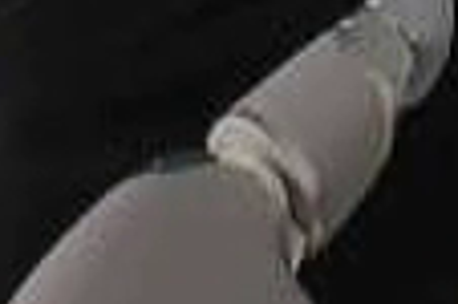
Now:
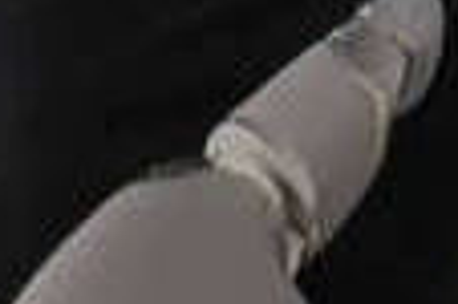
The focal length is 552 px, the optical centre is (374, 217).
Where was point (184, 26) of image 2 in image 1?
[162, 21]
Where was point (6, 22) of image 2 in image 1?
out of view
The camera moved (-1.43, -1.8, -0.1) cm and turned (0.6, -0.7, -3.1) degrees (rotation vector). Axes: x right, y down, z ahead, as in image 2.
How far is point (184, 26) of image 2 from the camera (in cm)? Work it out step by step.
Same point in image 1: (162, 21)
Lens distortion: too large to triangulate
Depth by eye ≈ 101.9 cm
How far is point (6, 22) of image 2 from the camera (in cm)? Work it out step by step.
Same point in image 1: out of view, so can't triangulate
Depth by eye ≈ 131.0 cm
